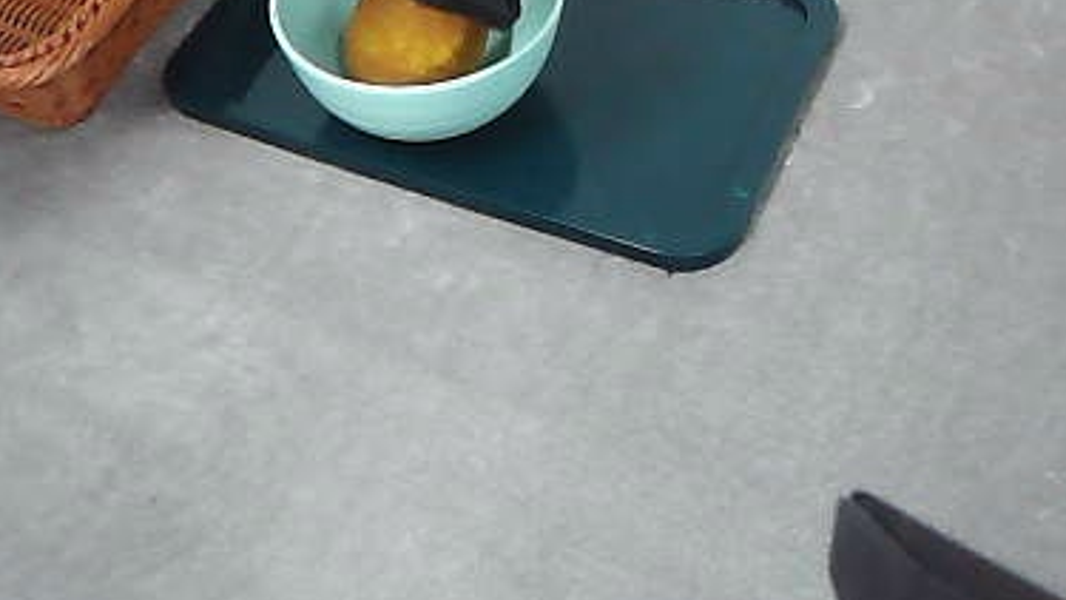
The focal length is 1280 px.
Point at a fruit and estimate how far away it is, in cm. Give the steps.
Location: (390, 41)
Opposite edges: (392, 84), (433, 6)
Apparent size = √((433 - 392)² + (84 - 6)²) = 88 px
Physical size ≈ 3.5 cm
Distance from the camera = focal length × physical size / apparent size = 1280 × 3.5 / 88 = 50.9 cm
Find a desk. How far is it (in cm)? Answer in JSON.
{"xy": [280, 379], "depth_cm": 48.0}
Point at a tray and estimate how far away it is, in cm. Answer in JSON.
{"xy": [680, 123], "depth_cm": 52.4}
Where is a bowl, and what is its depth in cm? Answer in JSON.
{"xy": [325, 7], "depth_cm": 54.3}
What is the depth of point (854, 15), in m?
0.55
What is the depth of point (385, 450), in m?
0.46
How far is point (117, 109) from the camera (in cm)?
58.4
